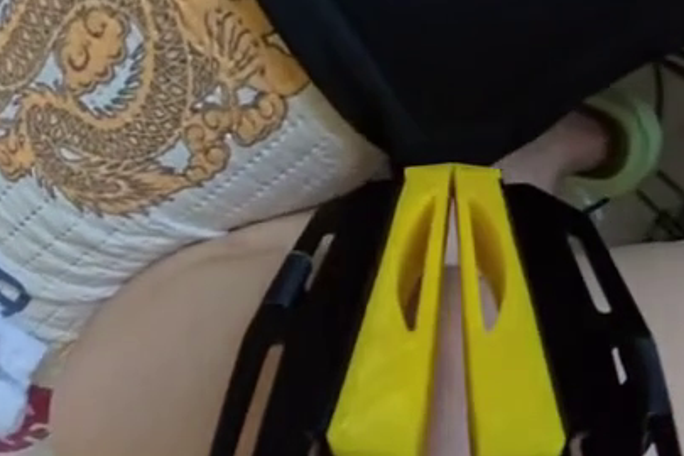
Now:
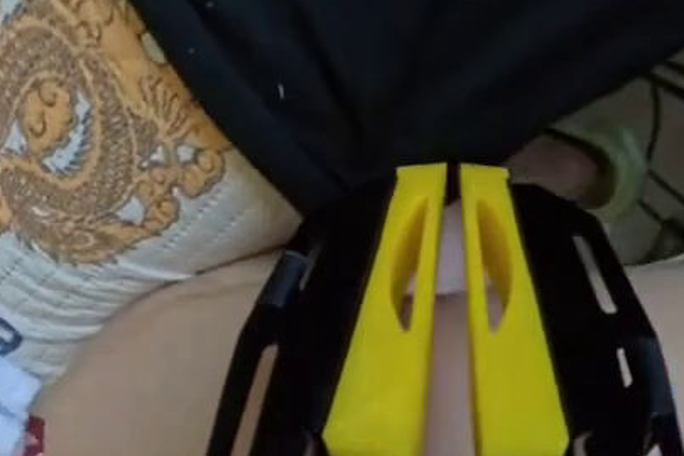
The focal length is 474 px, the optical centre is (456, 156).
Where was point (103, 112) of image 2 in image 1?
[159, 46]
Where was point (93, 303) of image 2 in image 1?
[114, 261]
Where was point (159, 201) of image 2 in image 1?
[208, 148]
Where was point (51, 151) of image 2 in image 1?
[91, 87]
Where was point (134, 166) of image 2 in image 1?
[186, 107]
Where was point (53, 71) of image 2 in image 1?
out of view
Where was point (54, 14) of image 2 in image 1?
out of view
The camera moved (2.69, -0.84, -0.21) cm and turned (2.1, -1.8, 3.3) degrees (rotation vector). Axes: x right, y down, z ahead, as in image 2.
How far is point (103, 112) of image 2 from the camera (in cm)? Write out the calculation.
In image 1: (159, 46)
Lens distortion: too large to triangulate
Depth: about 12.2 cm
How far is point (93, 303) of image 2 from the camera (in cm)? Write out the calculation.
In image 1: (114, 261)
Lens distortion: too large to triangulate
Depth: about 15.4 cm
